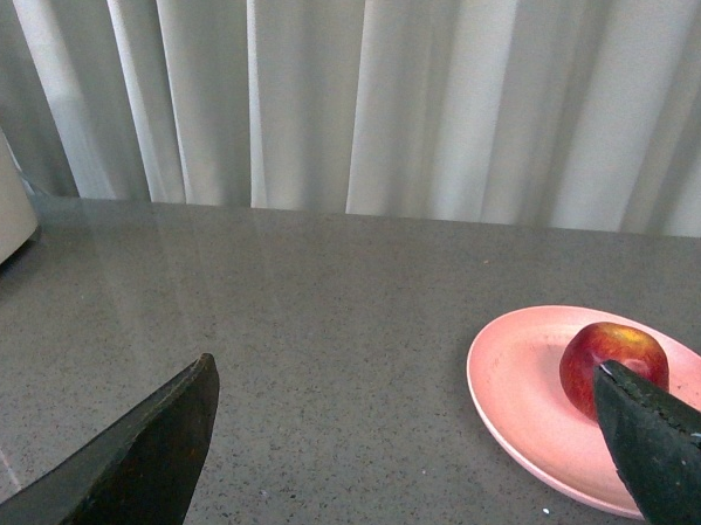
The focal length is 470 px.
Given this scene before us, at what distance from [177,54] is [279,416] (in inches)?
19.67

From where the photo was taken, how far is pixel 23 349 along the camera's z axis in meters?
0.468

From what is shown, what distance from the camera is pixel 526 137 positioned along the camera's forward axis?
64.1cm

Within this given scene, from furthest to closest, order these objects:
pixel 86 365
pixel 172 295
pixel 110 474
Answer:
pixel 172 295 > pixel 86 365 > pixel 110 474

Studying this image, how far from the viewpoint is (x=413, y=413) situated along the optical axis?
1.275 feet

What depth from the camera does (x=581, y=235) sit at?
26.61 inches

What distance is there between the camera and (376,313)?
0.511 metres

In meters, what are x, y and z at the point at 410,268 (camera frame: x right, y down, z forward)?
(0.076, 0.008, 0.595)

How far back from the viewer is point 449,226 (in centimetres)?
70.1

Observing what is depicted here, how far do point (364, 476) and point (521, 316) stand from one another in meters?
0.231

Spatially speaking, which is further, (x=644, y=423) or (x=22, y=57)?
(x=22, y=57)

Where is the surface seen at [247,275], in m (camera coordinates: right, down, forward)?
(-0.128, 0.016, 0.585)

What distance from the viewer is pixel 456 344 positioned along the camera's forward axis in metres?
0.468

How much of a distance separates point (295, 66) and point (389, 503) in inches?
21.28

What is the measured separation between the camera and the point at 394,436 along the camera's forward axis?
0.369m

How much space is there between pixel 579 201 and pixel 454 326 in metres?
0.336

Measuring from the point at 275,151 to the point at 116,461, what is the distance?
0.657 metres

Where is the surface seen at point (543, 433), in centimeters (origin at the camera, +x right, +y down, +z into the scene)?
(15.6, 13.7, 36.7)

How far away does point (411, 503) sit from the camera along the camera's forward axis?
32.0 cm

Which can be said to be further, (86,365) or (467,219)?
(467,219)

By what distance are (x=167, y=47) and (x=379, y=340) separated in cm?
47.5

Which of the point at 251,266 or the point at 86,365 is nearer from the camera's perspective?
the point at 86,365

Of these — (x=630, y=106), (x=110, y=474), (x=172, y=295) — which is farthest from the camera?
(x=630, y=106)
